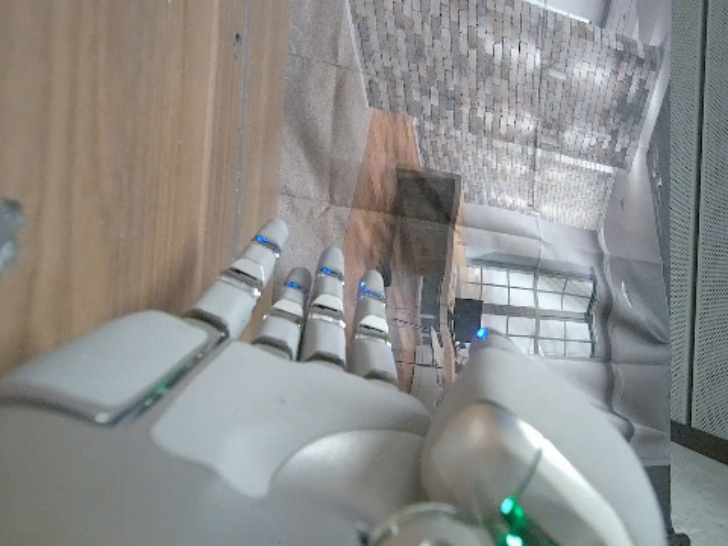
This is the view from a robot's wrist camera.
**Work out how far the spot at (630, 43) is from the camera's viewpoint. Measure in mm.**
708 millimetres or so.

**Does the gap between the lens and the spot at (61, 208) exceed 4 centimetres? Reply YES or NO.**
YES.

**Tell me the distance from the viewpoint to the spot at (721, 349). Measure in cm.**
Around 114.2 centimetres.

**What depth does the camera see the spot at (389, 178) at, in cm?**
It's roughly 59.0 centimetres from the lens.

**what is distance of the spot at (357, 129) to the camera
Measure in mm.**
That's 586 millimetres.

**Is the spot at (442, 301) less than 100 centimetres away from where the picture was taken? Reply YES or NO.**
YES.

